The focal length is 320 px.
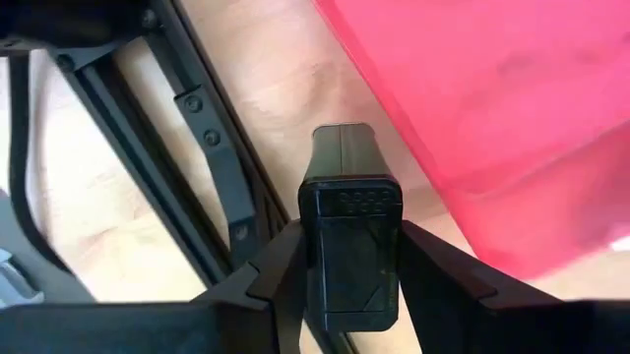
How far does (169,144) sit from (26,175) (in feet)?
0.394

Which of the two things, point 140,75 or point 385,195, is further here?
point 140,75

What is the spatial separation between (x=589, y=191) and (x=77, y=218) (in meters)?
0.367

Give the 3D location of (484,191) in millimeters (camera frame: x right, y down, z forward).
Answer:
(109, 7, 208)

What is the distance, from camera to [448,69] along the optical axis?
0.592 feet

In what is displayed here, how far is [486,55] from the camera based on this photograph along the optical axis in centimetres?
17.6

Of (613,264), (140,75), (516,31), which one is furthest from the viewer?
(613,264)

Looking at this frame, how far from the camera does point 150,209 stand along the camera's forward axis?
240 mm

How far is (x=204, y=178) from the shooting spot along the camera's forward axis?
0.225m

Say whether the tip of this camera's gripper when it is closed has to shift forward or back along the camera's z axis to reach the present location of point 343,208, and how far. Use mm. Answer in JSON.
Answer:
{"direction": "back", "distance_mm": 18}

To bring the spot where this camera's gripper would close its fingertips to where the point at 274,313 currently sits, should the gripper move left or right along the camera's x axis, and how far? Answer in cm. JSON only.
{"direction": "left", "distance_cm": 1.8}

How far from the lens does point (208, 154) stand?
18.6 centimetres

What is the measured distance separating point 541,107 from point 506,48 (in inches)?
1.64

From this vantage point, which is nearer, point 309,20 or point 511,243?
point 309,20

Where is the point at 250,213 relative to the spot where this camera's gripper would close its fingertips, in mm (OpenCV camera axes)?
(-48, 0, 73)

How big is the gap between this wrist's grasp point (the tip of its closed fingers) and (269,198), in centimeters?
11.0

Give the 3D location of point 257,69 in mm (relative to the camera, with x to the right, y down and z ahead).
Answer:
(-36, -67, 191)

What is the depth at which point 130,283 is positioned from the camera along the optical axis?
10.74 inches

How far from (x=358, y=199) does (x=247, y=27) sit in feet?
0.463

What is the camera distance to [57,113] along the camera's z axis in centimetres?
21.6

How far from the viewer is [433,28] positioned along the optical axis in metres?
0.173

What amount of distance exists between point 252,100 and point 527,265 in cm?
22.4

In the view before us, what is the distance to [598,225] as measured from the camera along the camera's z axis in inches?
8.24

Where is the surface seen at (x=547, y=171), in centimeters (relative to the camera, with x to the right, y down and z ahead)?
(14.5, -0.5, 19.9)

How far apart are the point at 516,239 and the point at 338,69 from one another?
0.553ft

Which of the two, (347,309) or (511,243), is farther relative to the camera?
(511,243)

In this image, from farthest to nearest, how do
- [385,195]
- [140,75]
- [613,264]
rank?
[613,264]
[140,75]
[385,195]
